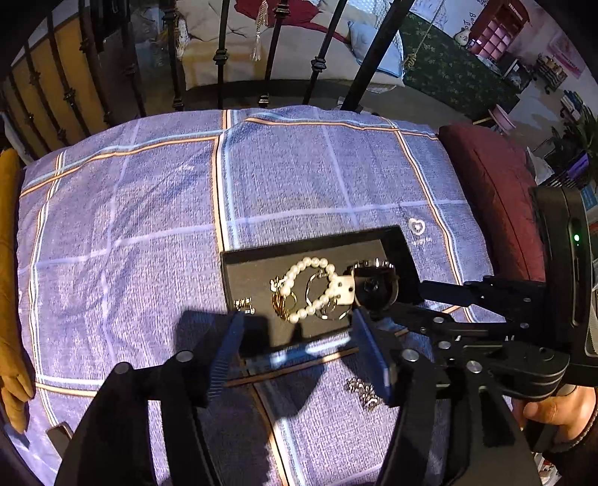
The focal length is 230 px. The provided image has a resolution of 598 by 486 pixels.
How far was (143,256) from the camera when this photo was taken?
0.216 metres

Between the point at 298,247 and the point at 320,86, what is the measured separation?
1.103 m

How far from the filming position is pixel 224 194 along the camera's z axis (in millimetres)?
267

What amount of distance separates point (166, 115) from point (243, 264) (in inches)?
11.92

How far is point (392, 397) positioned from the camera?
2.56 inches

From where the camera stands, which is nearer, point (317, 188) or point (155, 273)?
point (155, 273)

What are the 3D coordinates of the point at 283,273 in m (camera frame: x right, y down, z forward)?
(-0.016, 0.024, 0.250)

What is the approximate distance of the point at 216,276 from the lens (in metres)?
0.234

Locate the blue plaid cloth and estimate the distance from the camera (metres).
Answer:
[149,224], 0.230 metres

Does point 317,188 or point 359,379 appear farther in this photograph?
point 317,188

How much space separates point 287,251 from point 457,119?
98.02 inches

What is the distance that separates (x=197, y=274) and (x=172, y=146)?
7.64 inches

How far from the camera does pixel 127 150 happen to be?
0.827 ft

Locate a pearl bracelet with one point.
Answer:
[310, 288]

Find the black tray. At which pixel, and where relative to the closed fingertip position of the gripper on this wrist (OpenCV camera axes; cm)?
(239, 272), offset (-6.3, -1.2, 10.9)

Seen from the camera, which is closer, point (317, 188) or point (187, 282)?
point (187, 282)

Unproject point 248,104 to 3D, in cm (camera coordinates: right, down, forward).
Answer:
(-23.4, -69.6, 90.4)

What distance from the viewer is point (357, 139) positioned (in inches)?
13.56

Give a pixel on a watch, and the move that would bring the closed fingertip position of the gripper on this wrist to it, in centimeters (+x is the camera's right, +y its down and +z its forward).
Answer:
(373,288), offset (8.7, 0.7, 12.2)

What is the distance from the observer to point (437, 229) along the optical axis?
0.307 meters

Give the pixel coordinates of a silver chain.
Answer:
[364, 392]

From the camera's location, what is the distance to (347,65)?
0.784 m
